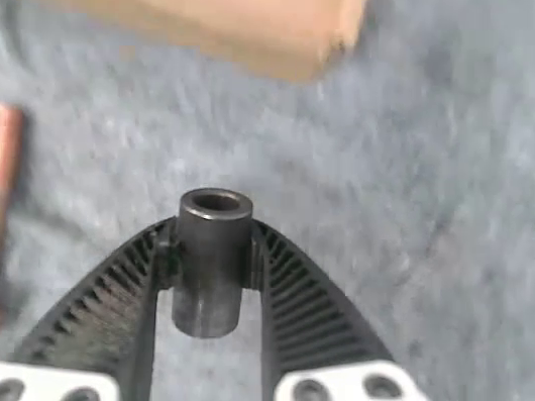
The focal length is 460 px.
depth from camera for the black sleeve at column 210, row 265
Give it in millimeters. 114 millimeters.
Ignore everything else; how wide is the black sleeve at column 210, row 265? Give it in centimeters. 1.9 centimeters.
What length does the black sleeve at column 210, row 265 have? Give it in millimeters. 39 millimeters.
